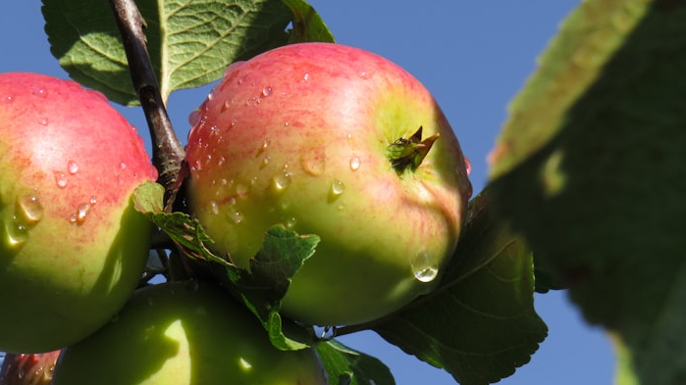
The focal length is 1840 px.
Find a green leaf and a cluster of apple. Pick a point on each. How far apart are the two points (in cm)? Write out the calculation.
Green leaf: at (475, 308), depth ≈ 46.3 cm
Cluster of apple: at (174, 348), depth ≈ 42.1 cm
Offset in the image plane ≈ 7.6 cm
Depth offset = 46.3 - 42.1 = 4.2 cm
Straight-line distance = sqrt(offset in the image plane^2 + depth offset^2) = sqrt(7.6^2 + 4.2^2) = 8.7 cm
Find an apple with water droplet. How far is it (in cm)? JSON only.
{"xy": [331, 176], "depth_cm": 40.9}
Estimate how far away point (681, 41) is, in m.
0.304
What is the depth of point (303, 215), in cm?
40.7
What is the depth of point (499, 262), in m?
0.452
